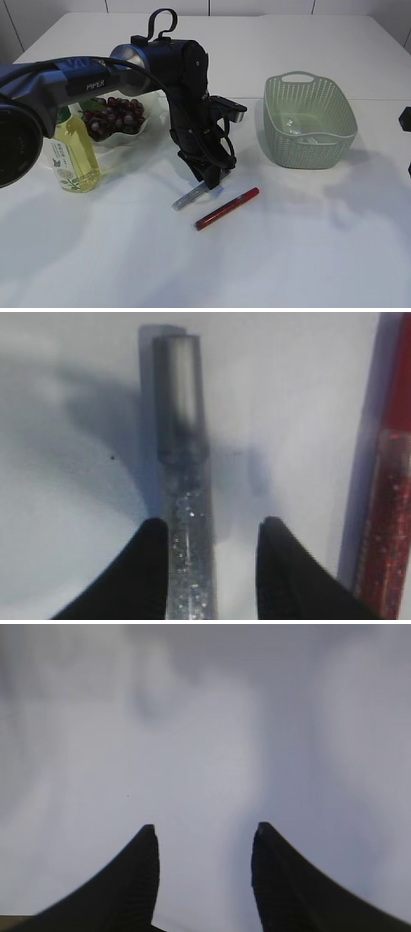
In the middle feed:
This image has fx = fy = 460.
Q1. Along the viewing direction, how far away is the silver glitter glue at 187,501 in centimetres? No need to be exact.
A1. 13 cm

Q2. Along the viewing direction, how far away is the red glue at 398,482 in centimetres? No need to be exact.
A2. 13 cm

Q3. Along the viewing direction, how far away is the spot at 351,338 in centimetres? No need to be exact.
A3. 13 cm

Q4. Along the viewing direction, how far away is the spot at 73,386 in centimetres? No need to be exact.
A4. 12 cm

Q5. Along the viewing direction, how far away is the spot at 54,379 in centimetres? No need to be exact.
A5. 12 cm

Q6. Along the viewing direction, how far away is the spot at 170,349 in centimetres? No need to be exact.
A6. 12 cm

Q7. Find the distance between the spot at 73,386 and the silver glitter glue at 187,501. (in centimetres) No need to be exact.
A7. 4 cm

